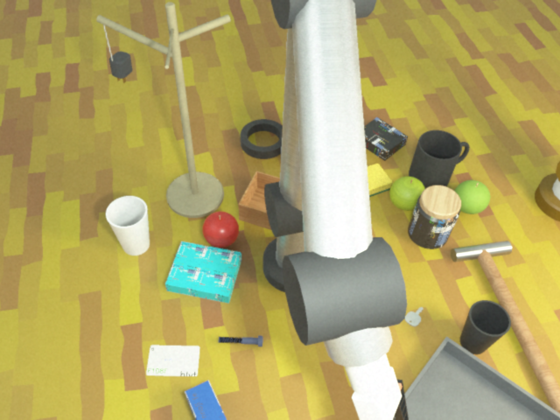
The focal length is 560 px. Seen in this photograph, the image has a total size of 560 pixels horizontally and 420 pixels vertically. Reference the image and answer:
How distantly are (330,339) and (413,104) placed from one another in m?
0.956

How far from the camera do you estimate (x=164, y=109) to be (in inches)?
52.75

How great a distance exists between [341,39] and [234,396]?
60.1cm

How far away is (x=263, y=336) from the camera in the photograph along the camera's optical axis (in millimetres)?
975

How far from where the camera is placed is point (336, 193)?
0.540 meters

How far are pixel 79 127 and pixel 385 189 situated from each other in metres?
0.722

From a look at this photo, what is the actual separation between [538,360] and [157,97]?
99.7 centimetres

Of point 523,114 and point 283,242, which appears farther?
point 523,114

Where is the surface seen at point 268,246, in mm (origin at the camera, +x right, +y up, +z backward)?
(-23, -69, -1055)

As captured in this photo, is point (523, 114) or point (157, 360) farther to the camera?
point (523, 114)

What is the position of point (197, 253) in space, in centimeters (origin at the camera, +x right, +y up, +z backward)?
(-15.7, -8.2, -104.9)

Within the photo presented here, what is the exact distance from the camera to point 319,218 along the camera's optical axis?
54.1 centimetres

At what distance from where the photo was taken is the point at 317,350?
0.962 metres

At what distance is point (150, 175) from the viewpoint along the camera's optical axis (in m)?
1.204

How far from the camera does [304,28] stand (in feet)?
1.894

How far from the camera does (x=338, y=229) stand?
534 millimetres

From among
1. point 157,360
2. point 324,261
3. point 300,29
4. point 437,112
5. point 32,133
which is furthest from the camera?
point 437,112
